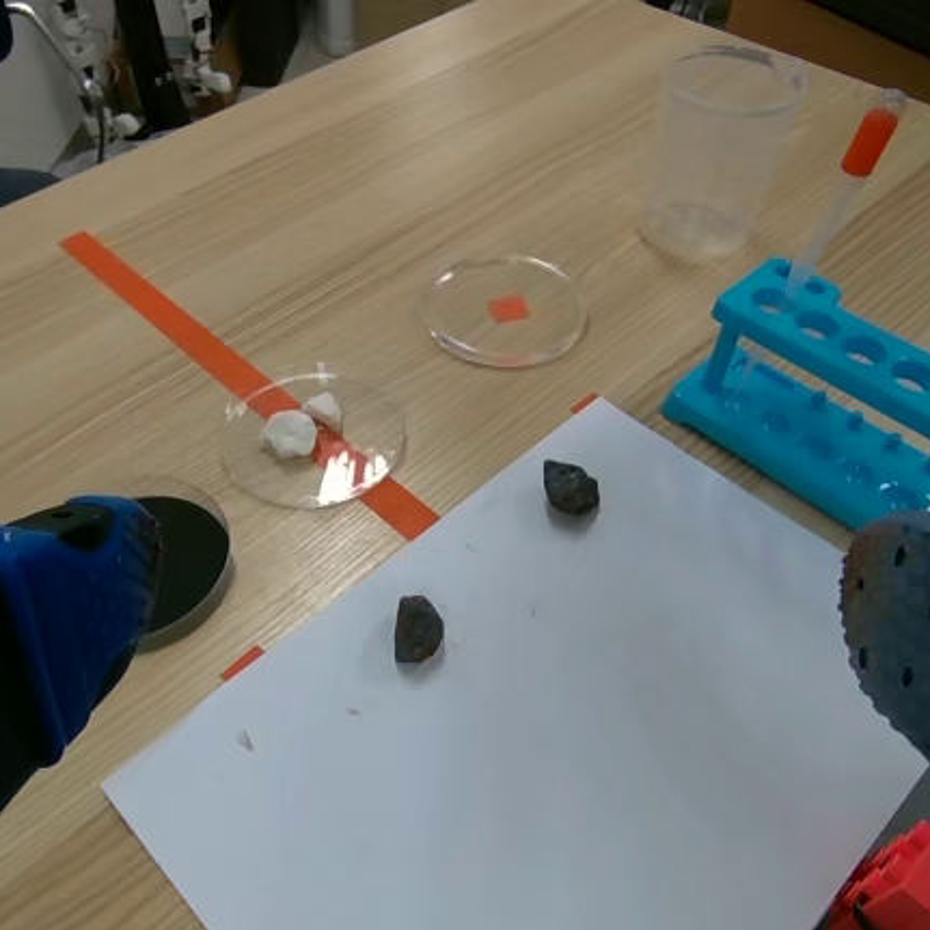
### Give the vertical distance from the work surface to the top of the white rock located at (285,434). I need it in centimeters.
1.6 centimeters

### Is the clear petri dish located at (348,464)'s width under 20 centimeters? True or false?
true

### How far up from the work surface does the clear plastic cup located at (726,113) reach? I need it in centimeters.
9.4 centimeters

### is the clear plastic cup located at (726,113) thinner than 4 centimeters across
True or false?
false

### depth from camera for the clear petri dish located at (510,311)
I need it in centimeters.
47.8 centimeters

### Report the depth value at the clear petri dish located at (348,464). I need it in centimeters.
41.1 centimeters

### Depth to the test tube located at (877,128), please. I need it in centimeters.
30.4 centimeters

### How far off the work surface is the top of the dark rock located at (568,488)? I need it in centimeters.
1.8 centimeters

